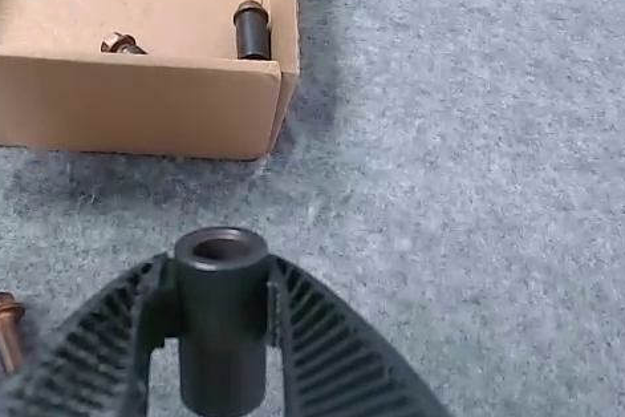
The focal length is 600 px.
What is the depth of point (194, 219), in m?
0.273
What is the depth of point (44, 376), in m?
0.090
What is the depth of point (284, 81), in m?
0.253
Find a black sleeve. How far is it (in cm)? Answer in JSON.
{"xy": [222, 322], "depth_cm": 12.3}
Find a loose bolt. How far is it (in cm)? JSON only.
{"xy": [1, 327], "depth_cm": 23.2}
